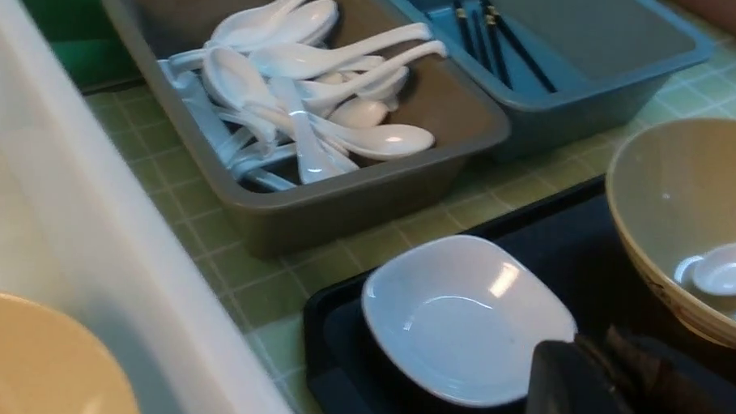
Compared with the point at (x=321, y=43), is the point at (x=321, y=173) farther from the camera? (yes/no)
no
What's the camera's distance to the point at (x=125, y=358)? Tell me briefly.
Its depth is about 16 in.
Figure out the depth difference between the point at (x=549, y=324) and the closer point at (x=129, y=343)
Tell me briefly.
The point at (x=549, y=324) is farther by 4 in.
